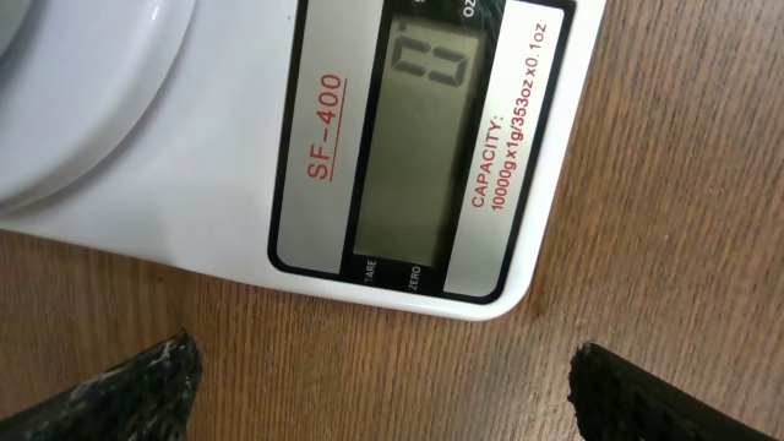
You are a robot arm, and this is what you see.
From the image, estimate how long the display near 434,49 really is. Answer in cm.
About 5.2 centimeters.
